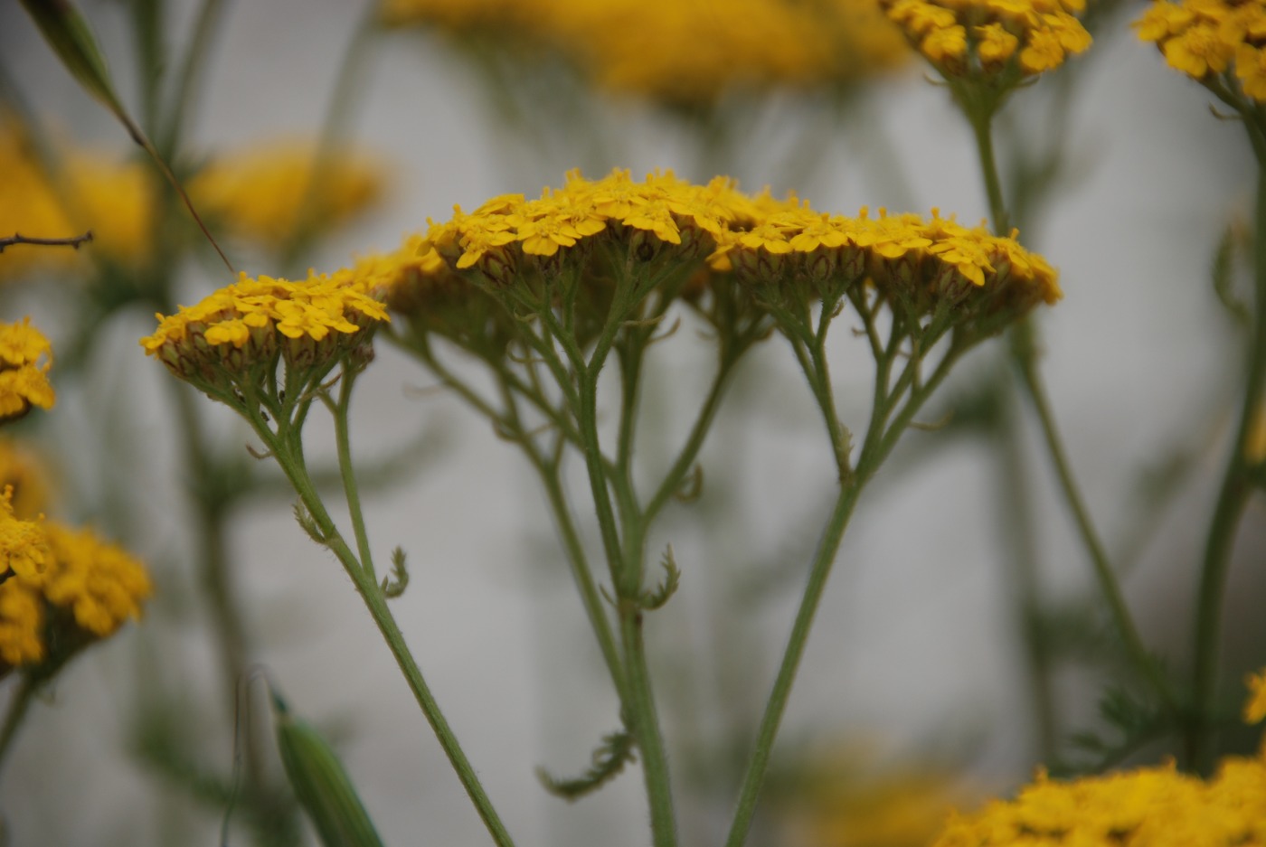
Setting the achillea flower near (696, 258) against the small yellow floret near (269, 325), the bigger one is the achillea flower.
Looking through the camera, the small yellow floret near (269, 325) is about 16.8 cm away.
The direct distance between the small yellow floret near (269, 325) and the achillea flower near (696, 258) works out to 4.0 cm.
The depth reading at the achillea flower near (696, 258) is 17.6 cm.
